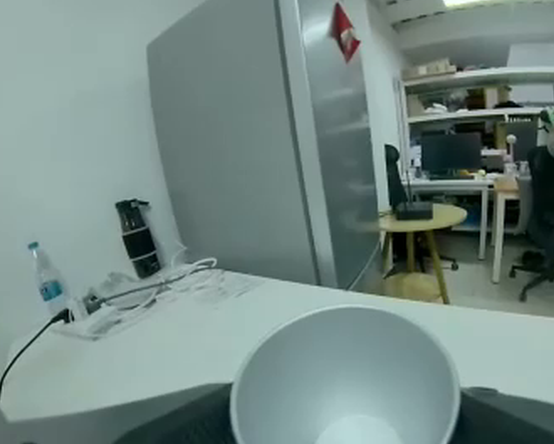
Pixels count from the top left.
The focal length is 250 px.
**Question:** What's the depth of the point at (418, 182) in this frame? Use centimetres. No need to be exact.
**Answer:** 226cm.

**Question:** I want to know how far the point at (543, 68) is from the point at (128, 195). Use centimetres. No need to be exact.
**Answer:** 342cm.

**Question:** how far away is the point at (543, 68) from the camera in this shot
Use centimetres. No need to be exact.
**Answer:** 148cm.

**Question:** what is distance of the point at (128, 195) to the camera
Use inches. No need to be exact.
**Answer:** 34in.

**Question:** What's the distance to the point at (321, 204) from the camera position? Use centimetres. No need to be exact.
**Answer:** 54cm.

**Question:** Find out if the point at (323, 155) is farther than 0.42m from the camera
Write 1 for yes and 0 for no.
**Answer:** 1

